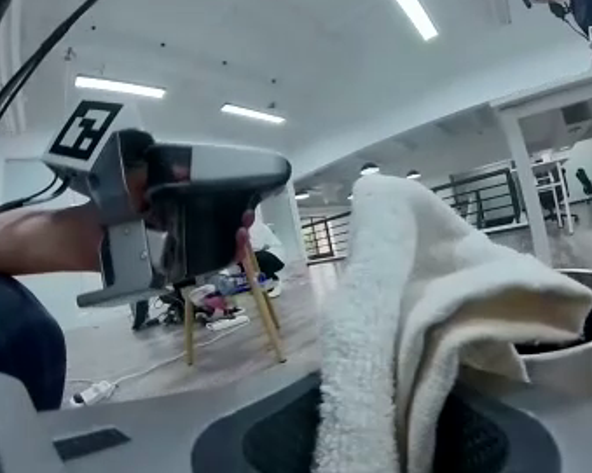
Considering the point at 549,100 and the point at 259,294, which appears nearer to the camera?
the point at 549,100

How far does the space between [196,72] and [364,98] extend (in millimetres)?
3133

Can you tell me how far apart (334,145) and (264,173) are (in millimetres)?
5717

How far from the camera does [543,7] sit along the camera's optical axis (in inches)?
81.19

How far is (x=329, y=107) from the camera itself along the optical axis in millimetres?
5436

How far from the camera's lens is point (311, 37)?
3.72 m

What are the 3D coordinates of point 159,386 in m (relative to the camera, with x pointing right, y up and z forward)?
(-0.552, -0.564, 0.951)

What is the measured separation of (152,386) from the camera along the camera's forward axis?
961 mm

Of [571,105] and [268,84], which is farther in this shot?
[268,84]

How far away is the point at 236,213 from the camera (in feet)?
0.74

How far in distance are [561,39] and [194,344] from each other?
5.71 meters

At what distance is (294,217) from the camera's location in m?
6.17

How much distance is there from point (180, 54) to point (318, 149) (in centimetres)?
332.6

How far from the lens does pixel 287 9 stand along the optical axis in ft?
10.28

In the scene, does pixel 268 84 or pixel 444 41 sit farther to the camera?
pixel 268 84

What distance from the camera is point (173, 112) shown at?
15.475 ft

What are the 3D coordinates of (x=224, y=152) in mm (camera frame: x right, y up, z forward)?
(-55, 61, 196)

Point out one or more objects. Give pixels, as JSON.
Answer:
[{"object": "folded white cloth", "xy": [400, 288]}]
